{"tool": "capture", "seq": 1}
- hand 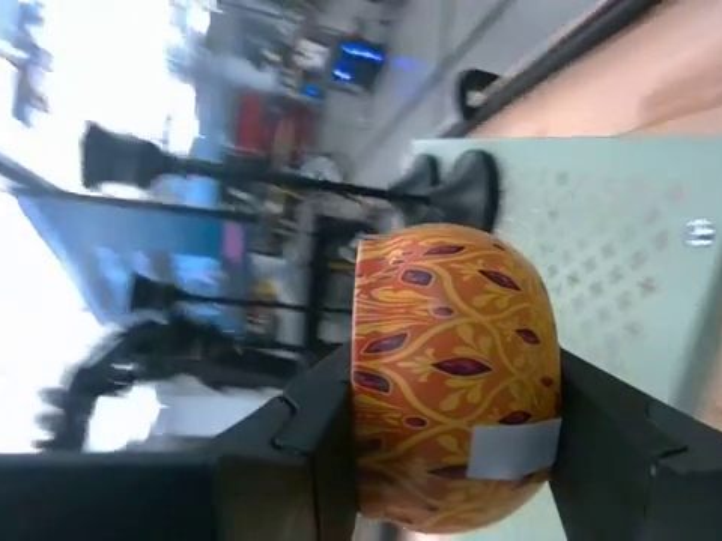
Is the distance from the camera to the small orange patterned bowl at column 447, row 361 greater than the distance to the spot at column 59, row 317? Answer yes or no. No
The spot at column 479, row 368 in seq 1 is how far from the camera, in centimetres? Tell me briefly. Approximately 7.7 cm.
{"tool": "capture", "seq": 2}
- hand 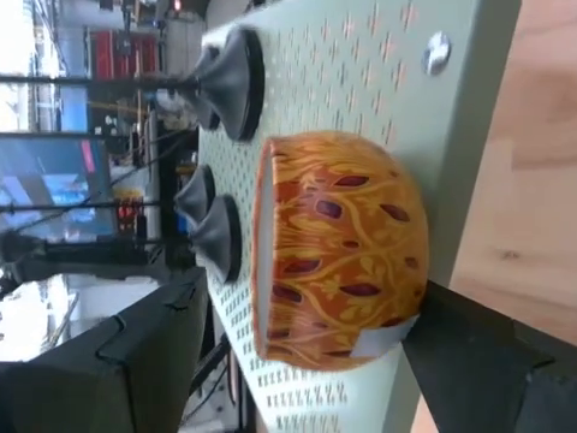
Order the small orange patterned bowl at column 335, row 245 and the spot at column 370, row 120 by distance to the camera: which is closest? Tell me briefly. The small orange patterned bowl at column 335, row 245 is nearer the lens.
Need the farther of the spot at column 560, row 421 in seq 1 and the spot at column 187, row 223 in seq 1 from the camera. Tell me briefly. The farther one is the spot at column 187, row 223 in seq 1.
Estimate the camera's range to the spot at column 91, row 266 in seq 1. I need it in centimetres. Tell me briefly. Depth: 112.8 cm.
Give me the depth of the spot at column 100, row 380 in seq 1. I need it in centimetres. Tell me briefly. About 64.0 cm from the camera.
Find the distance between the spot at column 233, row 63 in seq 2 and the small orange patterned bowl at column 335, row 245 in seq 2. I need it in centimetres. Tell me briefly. My estimate is 16.8 cm.
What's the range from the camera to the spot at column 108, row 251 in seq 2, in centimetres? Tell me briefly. About 66.6 cm from the camera.
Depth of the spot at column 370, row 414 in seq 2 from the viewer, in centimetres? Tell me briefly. Somewhere near 12.8 cm.
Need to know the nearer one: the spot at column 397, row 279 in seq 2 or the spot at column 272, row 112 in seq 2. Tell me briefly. The nearer one is the spot at column 397, row 279 in seq 2.
